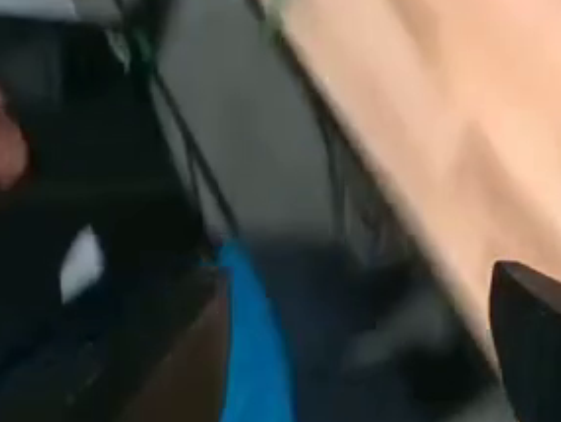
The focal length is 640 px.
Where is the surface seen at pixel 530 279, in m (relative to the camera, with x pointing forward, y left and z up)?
(0.097, -0.039, -0.010)

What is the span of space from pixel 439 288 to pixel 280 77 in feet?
0.87

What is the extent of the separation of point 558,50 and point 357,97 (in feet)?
0.63

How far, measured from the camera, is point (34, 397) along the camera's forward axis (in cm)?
6.5

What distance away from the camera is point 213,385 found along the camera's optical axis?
93mm

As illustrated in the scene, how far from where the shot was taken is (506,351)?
9.8cm

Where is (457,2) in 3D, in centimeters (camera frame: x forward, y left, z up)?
(43.8, -12.5, 14.6)

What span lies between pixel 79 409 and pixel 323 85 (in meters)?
0.54

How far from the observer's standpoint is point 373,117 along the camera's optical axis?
52.9 centimetres

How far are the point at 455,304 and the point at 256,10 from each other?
1.164 ft

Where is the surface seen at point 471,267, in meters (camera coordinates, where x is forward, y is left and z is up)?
(0.467, -0.141, -0.041)

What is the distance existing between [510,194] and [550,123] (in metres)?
0.06

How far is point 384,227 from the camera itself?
52.2 centimetres

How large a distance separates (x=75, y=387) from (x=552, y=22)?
0.39 meters

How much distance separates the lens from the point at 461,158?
0.46 metres

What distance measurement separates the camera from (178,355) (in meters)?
0.08

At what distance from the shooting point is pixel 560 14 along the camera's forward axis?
0.38 meters

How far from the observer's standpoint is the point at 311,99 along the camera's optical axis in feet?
1.95
